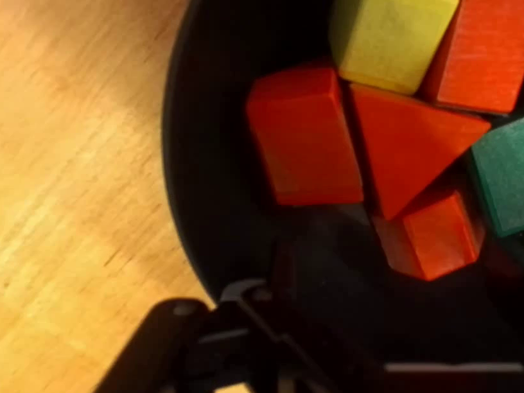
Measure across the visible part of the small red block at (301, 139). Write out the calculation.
Physical size ≈ 2.8 cm
Endpoints: (259, 150), (348, 129)
Apparent size = √((348 - 259)² + (150 - 129)²) = 91 px
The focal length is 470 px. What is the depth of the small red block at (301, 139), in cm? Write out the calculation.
Depth = focal length × physical size / apparent size = 470 × 2.8 / 91 = 14.5 cm
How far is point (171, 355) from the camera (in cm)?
9.5
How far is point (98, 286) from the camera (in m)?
0.21
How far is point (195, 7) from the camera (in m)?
0.11
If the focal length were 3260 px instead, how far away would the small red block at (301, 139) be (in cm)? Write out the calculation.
Depth = focal length × physical size / apparent size = 3260 × 2.8 / 91 = 100.3 cm
